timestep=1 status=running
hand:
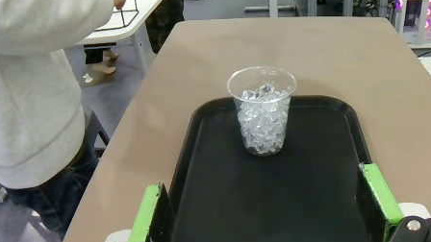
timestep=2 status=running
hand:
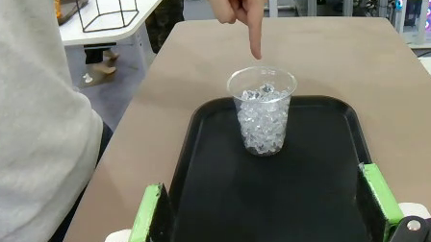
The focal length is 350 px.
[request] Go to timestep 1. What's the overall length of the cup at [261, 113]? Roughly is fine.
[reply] The real-world length of the cup at [261, 113] comes to approximately 12cm.
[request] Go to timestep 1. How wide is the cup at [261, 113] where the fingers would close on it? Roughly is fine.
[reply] The physical width of the cup at [261, 113] comes out to 7cm.
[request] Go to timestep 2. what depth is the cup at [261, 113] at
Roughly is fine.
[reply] From where the picture was taken, the cup at [261, 113] is about 43cm away.
